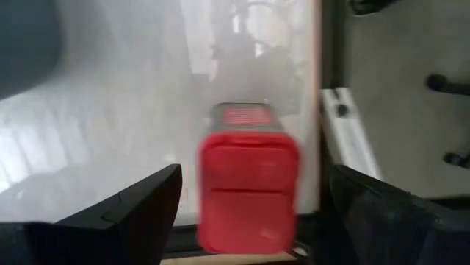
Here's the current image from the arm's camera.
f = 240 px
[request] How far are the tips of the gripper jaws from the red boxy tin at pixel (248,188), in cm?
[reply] 1.0 cm.
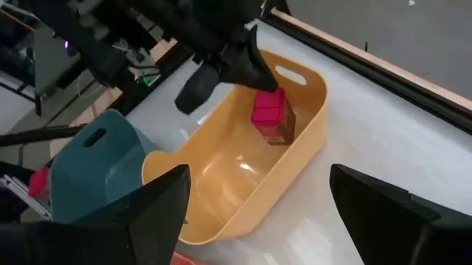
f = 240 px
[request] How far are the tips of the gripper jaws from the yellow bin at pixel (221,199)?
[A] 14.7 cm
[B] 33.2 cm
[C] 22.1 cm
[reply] B
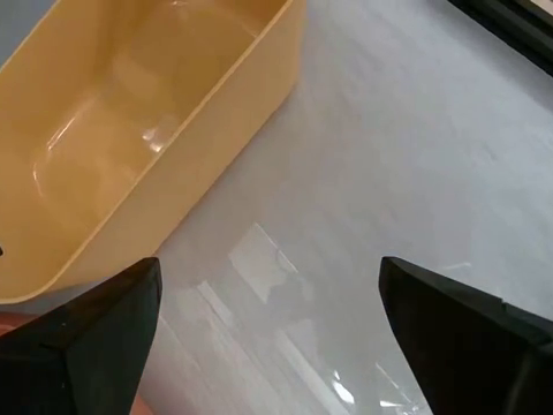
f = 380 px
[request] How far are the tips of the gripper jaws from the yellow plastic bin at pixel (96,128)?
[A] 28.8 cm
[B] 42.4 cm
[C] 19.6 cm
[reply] A
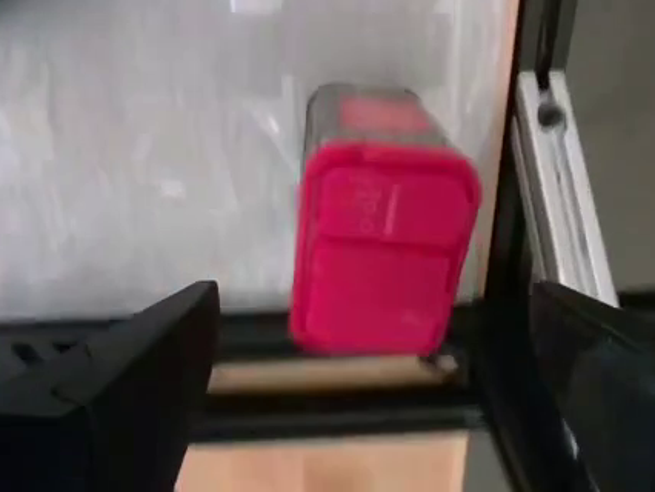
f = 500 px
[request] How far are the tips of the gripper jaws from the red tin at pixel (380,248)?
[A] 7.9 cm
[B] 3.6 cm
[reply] B
